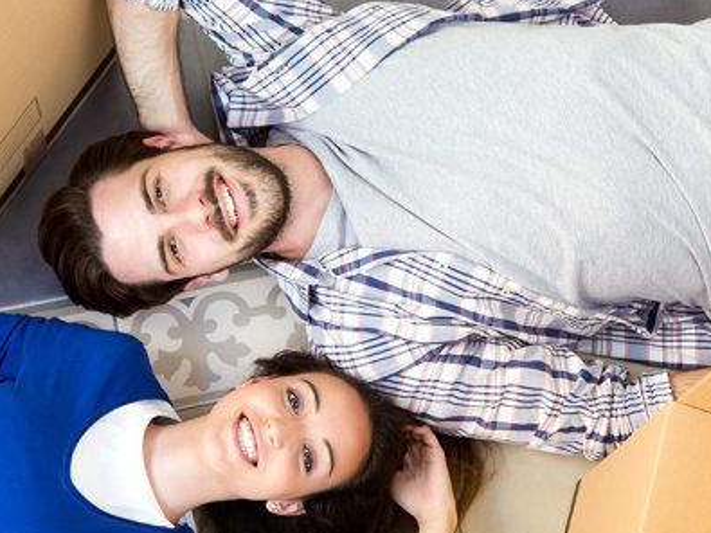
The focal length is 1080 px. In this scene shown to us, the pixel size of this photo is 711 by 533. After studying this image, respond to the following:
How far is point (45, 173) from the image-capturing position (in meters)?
1.65

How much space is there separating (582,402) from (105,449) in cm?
64

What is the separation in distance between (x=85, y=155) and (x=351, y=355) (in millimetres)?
455

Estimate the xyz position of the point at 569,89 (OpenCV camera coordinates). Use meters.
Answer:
(0.28, -0.23, 1.42)

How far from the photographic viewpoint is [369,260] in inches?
56.8

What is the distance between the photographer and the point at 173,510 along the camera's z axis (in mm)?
1339

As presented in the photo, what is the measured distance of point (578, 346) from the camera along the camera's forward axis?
1.63 meters

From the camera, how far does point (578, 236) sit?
1.41m

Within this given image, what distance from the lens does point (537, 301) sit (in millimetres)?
1461

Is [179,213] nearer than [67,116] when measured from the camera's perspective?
Yes

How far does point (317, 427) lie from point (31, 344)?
0.38 meters

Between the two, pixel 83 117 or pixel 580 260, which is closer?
pixel 580 260

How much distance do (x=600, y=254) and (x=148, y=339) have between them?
26.3 inches

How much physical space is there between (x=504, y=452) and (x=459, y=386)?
0.21 metres

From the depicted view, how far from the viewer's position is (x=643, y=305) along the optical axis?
1.57 m

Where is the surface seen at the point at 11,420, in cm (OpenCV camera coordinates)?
(-41, 18, 127)

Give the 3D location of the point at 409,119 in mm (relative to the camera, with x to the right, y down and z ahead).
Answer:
(71, -195, 1446)

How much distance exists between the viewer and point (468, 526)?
1573 mm

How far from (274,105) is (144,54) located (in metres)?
0.19

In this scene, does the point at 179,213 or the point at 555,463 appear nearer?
the point at 179,213

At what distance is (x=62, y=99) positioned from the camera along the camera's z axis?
1.60 meters
